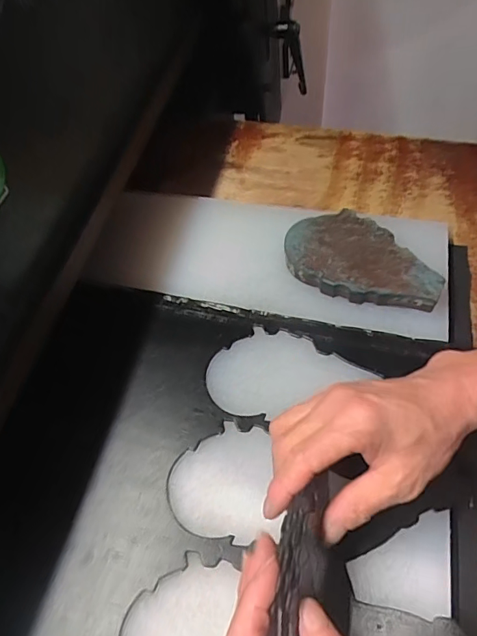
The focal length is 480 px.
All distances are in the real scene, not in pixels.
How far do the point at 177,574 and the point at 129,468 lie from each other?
0.09 m

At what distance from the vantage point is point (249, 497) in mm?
367

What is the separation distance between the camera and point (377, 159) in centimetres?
60.4

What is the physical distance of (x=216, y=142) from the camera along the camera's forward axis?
65.1 cm

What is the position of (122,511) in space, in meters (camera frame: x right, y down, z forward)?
(-0.087, 0.145, 0.362)

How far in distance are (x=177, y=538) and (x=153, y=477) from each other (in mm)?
50

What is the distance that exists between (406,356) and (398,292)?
61 millimetres

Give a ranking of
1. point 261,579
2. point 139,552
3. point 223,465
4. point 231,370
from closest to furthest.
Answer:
point 261,579 → point 139,552 → point 223,465 → point 231,370

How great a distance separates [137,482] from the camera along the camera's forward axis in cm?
37.6

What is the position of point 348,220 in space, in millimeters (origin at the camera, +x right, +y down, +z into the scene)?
(111, -98, 489)

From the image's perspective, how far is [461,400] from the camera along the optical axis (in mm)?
310

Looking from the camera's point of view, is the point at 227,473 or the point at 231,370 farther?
the point at 231,370

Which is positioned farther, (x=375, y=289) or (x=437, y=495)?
(x=375, y=289)

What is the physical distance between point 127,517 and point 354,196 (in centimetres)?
42.9

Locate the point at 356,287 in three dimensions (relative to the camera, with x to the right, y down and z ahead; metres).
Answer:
(0.109, -0.029, 0.447)

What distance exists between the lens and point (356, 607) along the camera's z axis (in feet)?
1.05

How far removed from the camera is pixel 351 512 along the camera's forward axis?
303mm

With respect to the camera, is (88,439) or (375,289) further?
(375,289)

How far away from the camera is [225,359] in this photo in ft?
1.41

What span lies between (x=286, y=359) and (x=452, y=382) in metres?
0.15

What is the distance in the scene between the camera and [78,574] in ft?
1.10

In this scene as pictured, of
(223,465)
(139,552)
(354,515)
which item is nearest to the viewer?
(354,515)

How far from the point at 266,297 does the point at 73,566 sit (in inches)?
10.84
